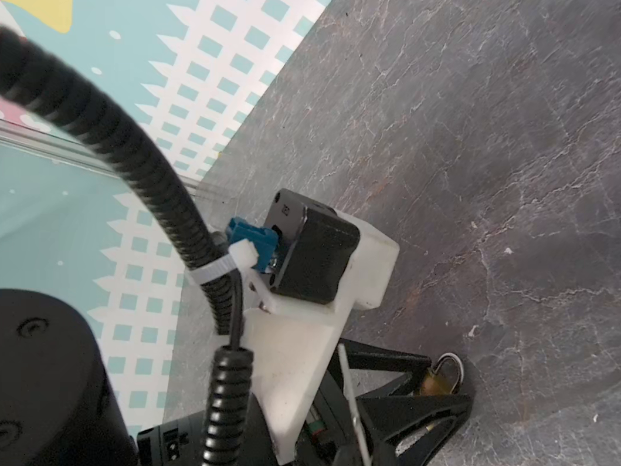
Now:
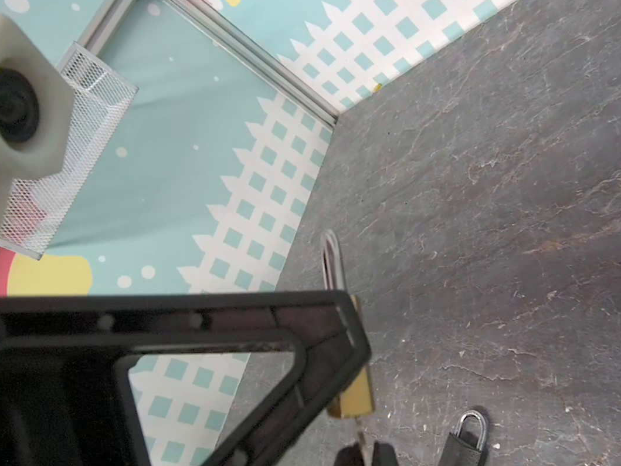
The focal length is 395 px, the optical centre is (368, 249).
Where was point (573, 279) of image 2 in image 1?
hidden
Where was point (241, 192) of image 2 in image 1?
[119, 287]
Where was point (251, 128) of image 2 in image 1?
[114, 226]
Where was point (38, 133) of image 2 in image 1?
moved
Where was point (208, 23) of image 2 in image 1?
[41, 147]
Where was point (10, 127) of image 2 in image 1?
moved
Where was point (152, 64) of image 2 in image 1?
out of view
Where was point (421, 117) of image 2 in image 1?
[238, 185]
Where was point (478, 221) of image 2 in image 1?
hidden
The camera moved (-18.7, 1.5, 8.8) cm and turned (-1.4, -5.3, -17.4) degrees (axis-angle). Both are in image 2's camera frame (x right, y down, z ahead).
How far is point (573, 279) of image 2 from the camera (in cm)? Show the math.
Same point in image 1: hidden, so can't triangulate
Depth by eye: about 29.4 cm
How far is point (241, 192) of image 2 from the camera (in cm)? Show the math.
Same point in image 1: (119, 287)
Lens distortion: small
Corrected for the turn = (119, 287) rotated by (1.4, 5.3, 17.4) degrees = (168, 209)
Shift in x = 168 - 241 = -73 px
Pixels from centre = 168 - 368 = -200 px
Depth = (focal length * move right - pixels from centre * move ahead) / shift = (395 * (-18.7) - (-200) * 8.8) / (-73) = (-7386.5 - (-1760)) / (-73) = -5626.5 / (-73) = 77.1 cm
